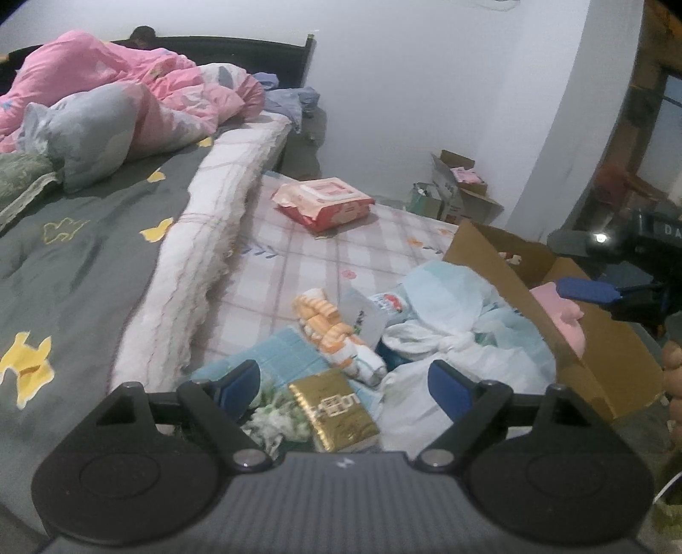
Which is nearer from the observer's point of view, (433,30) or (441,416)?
(441,416)

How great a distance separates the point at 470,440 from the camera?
66 mm

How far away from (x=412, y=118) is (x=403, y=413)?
1995 mm

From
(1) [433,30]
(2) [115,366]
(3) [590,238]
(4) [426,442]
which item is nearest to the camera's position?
(3) [590,238]

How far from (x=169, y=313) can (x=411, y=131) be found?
199.8cm

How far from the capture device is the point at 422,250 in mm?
607

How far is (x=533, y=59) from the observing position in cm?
131.4

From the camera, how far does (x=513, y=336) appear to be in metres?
0.28

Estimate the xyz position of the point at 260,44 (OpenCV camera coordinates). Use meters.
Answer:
(-0.500, -1.434, 1.405)

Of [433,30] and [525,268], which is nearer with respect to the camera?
[525,268]

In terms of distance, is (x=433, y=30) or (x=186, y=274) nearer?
(x=186, y=274)

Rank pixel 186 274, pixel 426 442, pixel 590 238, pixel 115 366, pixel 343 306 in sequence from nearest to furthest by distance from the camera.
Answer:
pixel 590 238
pixel 115 366
pixel 426 442
pixel 186 274
pixel 343 306

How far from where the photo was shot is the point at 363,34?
1.45 metres

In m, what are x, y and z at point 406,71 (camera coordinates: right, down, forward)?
(0.374, -1.349, 1.603)

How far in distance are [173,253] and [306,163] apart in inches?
72.24

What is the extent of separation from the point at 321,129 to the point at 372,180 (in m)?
0.48

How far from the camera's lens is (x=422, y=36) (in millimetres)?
1452

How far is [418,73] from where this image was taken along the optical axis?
1.61 m

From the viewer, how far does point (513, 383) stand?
0.769 ft

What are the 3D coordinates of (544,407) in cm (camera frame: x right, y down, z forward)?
(5.8, 3.4, 7.5)

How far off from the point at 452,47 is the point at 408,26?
0.31 meters

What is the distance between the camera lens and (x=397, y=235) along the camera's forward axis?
25.02 inches

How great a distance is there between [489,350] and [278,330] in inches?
8.62
